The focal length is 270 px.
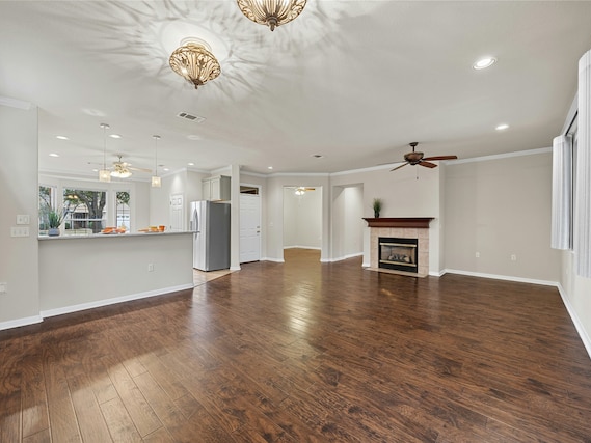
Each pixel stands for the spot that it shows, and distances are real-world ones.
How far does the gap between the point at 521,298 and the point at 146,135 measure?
671cm

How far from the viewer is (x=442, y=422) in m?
1.77

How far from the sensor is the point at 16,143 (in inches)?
118

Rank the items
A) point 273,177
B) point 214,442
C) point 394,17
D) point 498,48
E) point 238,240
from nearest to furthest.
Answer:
point 214,442
point 394,17
point 498,48
point 238,240
point 273,177

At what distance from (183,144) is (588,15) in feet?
16.7

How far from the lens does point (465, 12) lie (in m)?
1.87

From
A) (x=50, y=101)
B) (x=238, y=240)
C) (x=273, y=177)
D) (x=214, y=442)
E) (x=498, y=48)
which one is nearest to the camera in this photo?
(x=214, y=442)

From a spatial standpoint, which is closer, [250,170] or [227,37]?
[227,37]

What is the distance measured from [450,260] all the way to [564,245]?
345 centimetres

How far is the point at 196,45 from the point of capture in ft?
6.61

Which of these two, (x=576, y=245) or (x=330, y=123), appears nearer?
(x=576, y=245)

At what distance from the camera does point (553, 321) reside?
141 inches

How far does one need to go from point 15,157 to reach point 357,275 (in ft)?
19.9

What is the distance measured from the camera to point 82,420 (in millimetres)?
1664

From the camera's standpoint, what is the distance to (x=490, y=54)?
2.34 metres

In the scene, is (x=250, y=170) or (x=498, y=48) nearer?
(x=498, y=48)

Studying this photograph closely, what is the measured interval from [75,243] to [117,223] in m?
5.86

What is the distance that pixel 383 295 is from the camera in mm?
4667

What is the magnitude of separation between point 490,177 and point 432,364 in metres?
5.13

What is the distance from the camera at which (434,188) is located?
628 cm

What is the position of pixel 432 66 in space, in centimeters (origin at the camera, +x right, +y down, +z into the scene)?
(122, -139, 250)

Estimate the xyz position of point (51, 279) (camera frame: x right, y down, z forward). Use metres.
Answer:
(-3.19, 0.76, 3.36)

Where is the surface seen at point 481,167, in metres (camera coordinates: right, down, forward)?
(4.02, -1.18, 6.13)
